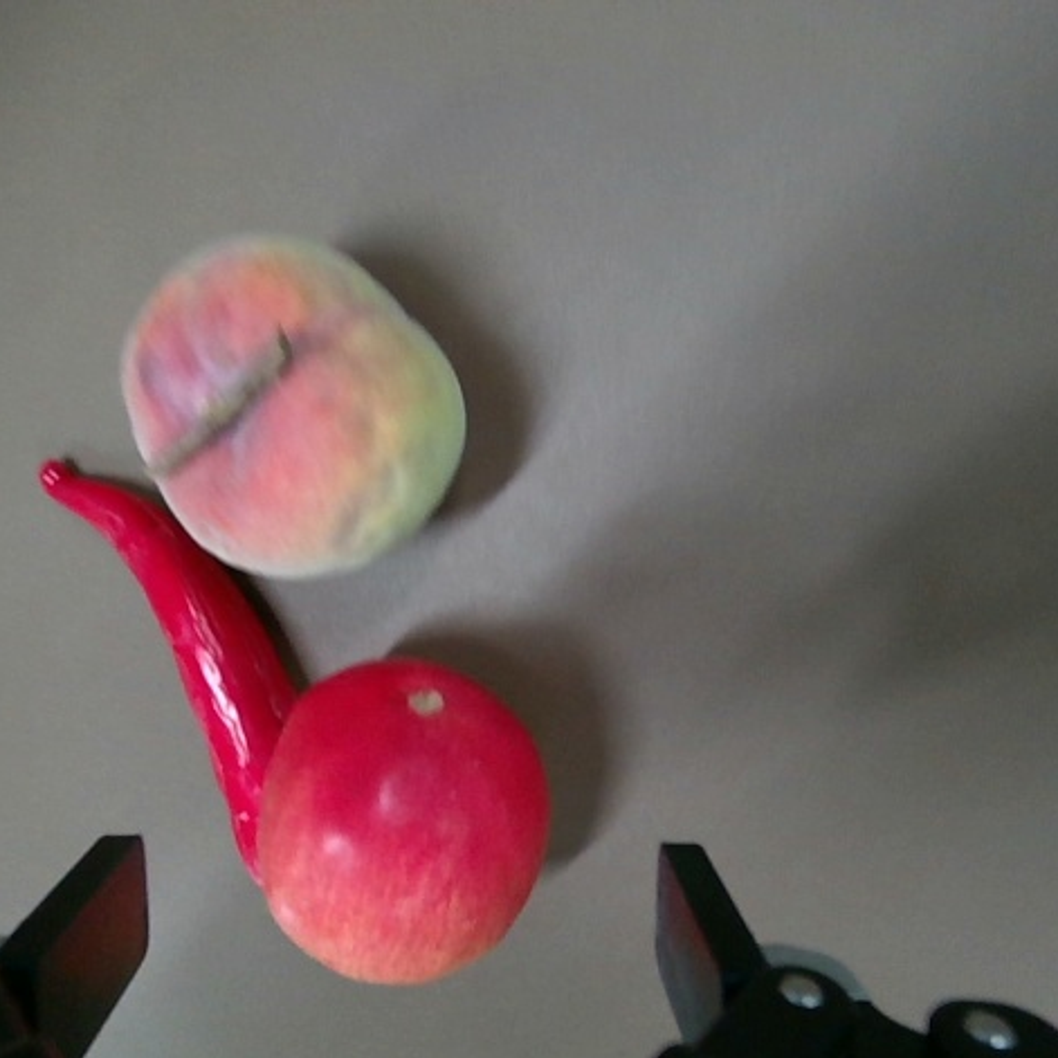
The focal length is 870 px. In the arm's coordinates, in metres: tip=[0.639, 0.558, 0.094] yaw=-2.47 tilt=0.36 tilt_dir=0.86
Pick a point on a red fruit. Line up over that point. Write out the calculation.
Red fruit: at (403, 832)
Going straight down, the gripper lands at: (482, 764)
Error right in the image: about -0.013 m
Error up in the image: about -0.010 m
Image right, in the arm's axes = (cos(yaw), sin(yaw)) = (cos(-2.47), sin(-2.47)) = (-0.783, -0.622)
Image up, in the arm's axes = (-sin(yaw), cos(yaw)) = (0.622, -0.783)
Move = error right * image right + error up * image up = -0.013 * (-0.783, -0.622) + (-0.010) * (0.622, -0.783) = (0.004, 0.016) m
Target = tip + move = (0.639, 0.558) + (0.004, 0.016) = (0.643, 0.574) m
Distance to move = sqrt(0.004^2 + 0.016^2) = 0.016 m
Lined up to begin with (within 0.02 m)? 0.016 < 0.02, so yes
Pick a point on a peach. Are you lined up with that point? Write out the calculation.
Peach: at (297, 414)
Going straight down, the gripper lands at: (482, 764)
Error right in the image: about -0.036 m
Error up in the image: about 0.082 m
Image right, in the arm's axes = (cos(yaw), sin(yaw)) = (cos(-2.47), sin(-2.47)) = (-0.783, -0.622)
Image up, in the arm's axes = (-sin(yaw), cos(yaw)) = (0.622, -0.783)
Move = error right * image right + error up * image up = -0.036 * (-0.783, -0.622) + 0.082 * (0.622, -0.783) = (0.079, -0.042) m
Target = tip + move = (0.639, 0.558) + (0.079, -0.042) = (0.718, 0.516) m
Distance to move = sqrt(0.079^2 + (-0.042)^2) = 0.089 m
Lined up (within 0.02 m)? 0.089 >= 0.02, so no
